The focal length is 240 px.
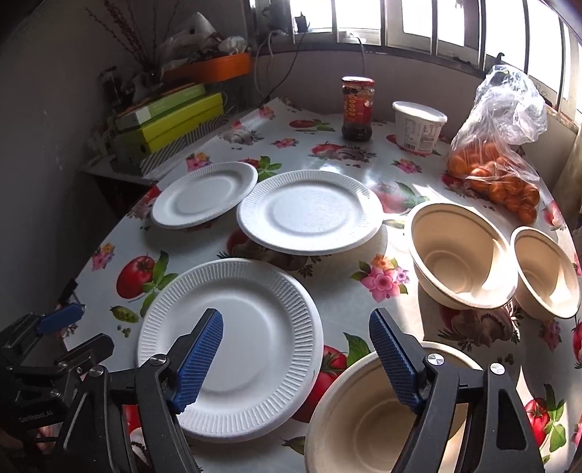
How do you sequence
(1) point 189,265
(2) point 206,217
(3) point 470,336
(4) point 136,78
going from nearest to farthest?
(3) point 470,336
(1) point 189,265
(2) point 206,217
(4) point 136,78

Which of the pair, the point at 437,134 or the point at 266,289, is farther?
the point at 437,134

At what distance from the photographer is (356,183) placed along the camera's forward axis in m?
0.32

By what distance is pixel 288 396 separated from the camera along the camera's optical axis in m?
0.14

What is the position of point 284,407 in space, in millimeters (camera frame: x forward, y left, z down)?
(133, 5, 120)

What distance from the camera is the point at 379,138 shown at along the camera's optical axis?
0.47m

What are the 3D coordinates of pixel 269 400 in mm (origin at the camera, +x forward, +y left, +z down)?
(142, 17, 121)

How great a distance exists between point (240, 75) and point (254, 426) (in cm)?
83.1

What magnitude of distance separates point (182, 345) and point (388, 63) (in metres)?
0.72

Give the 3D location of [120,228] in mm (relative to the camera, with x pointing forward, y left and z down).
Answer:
(319, 287, -17)

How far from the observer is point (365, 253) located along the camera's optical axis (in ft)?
0.80

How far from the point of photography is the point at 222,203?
1.038 feet

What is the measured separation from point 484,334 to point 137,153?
2.440 feet

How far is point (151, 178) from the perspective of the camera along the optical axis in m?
0.45

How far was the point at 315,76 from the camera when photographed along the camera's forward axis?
587mm

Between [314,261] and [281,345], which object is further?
[314,261]

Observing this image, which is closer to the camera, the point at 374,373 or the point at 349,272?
the point at 374,373

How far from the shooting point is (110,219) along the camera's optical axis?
0.92 meters

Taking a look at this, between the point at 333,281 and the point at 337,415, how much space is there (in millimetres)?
131

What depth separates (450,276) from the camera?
203mm

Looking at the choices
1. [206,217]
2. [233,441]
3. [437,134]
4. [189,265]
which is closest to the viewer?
[233,441]

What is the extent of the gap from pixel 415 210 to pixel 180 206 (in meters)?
0.32
